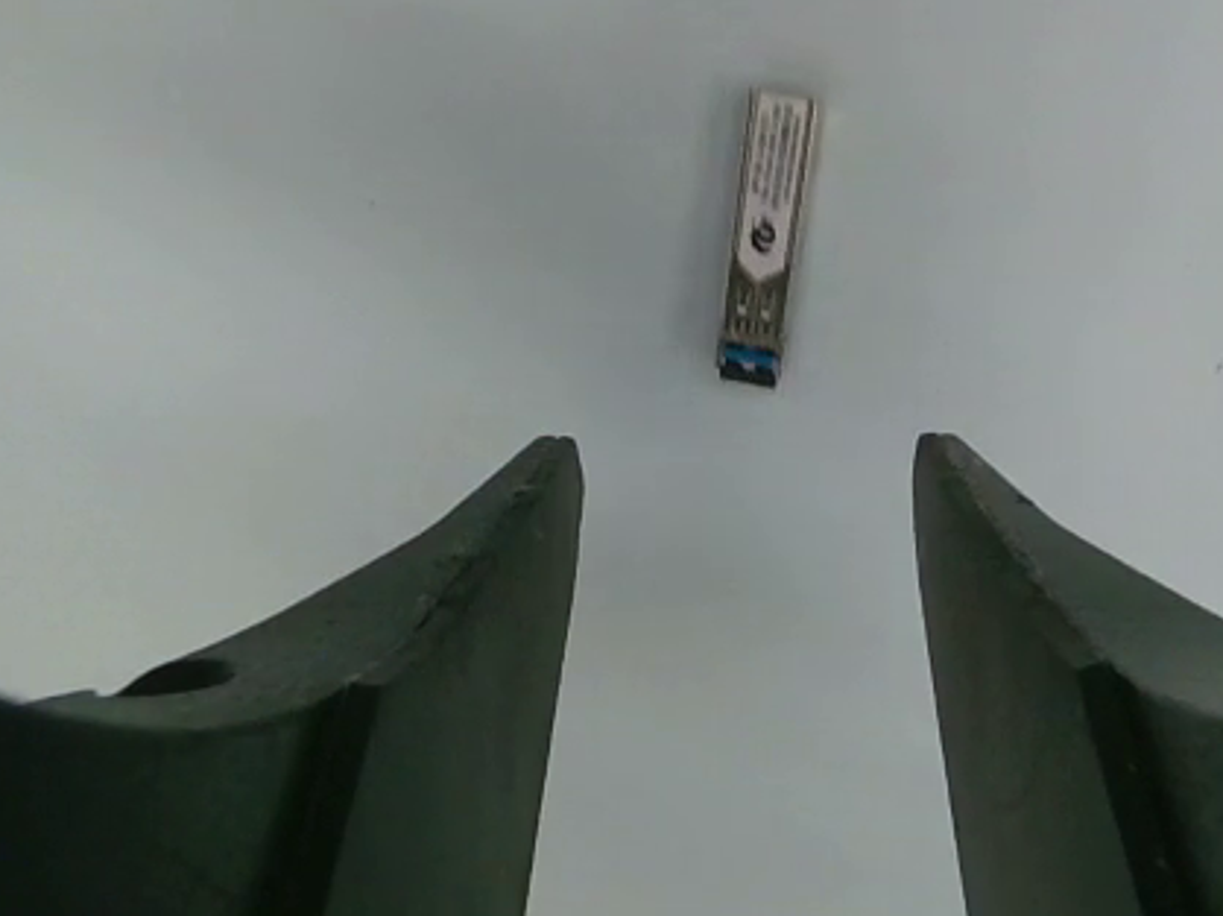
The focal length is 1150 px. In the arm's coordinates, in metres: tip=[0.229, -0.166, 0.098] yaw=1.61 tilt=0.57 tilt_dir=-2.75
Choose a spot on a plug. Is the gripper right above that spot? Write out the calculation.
Plug: pixel (768, 235)
Going straight down, the gripper lands at: (841, 280)
Gap right in the picture ≈ -0.014 m
Gap up in the picture ≈ 0.010 m
Picture right, in the arm's axes = (cos(yaw), sin(yaw)) = (cos(1.61), sin(1.61)) = (-0.039, 0.999)
Picture up, in the arm's axes = (-sin(yaw), cos(yaw)) = (-0.999, -0.039)
Move = gap right × picture right + gap up × picture up = -0.014 × (-0.039, 0.999) + 0.010 × (-0.999, -0.039) = (-0.009, -0.014) m
Target = tip + move = (0.229, -0.166) + (-0.009, -0.014) = (0.220, -0.180) m
Length of the move = √((-0.009)² + (-0.014)²) = 0.017 m
Lined up (within 0.02 m)? 0.017 < 0.02, so yes
